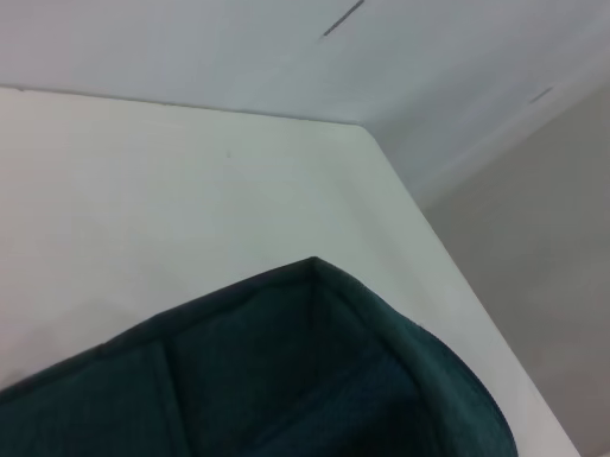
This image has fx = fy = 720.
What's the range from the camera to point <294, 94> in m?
0.656
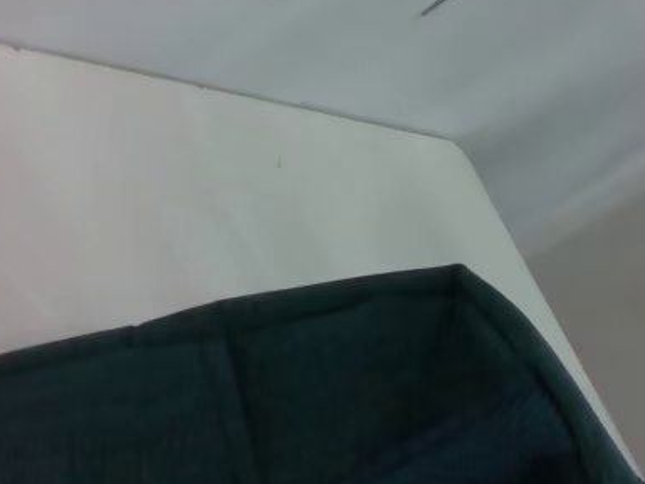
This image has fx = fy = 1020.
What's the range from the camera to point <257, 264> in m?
0.533
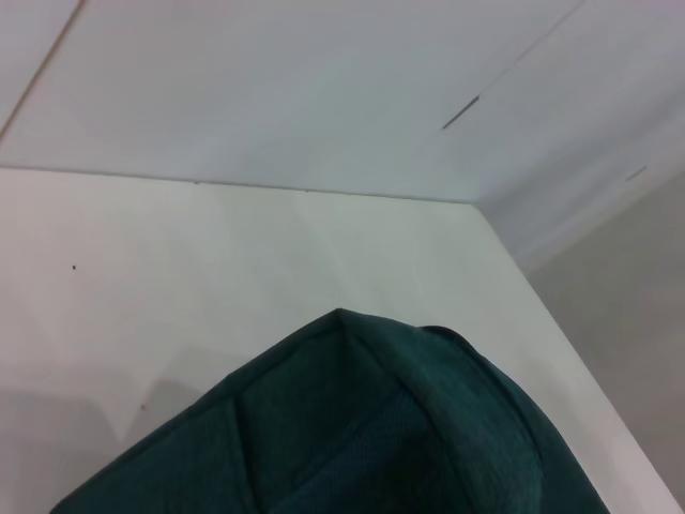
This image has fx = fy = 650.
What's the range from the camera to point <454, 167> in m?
0.704
